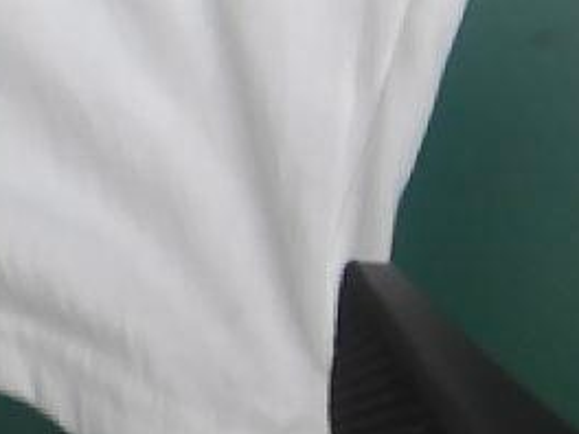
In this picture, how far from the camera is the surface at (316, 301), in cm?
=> The surface at (316, 301) appears at a camera distance of 24.0cm.
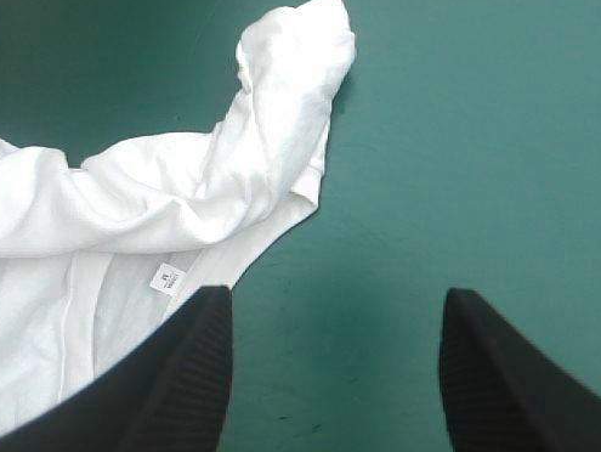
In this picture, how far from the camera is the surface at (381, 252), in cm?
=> The surface at (381, 252) appears at a camera distance of 34.9cm.
